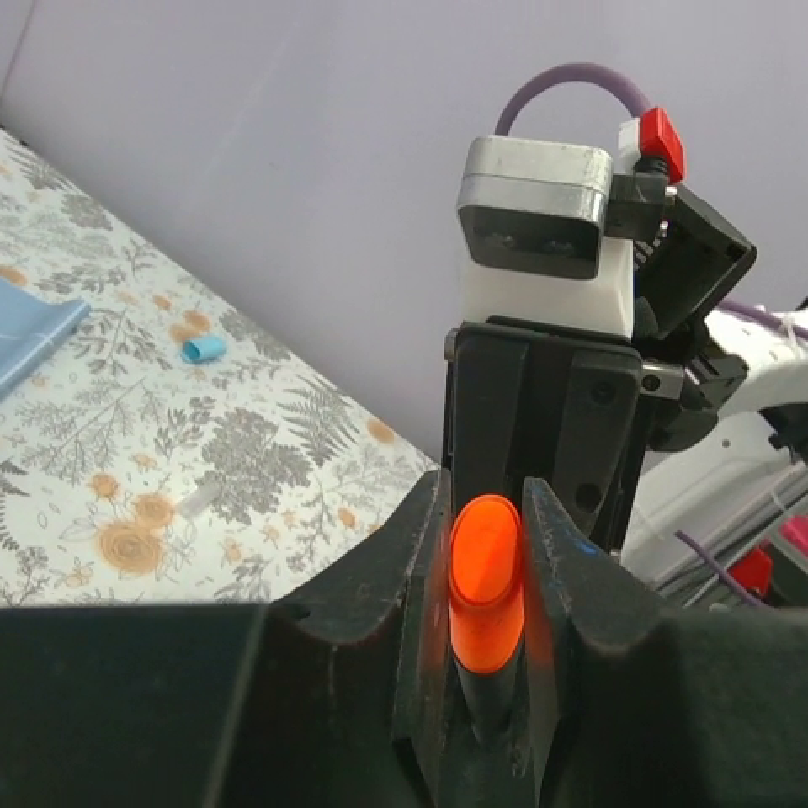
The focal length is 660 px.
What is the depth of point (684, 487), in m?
0.558
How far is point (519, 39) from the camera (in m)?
0.681
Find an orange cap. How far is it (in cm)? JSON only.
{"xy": [483, 571], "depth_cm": 12.9}
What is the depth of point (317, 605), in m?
0.076
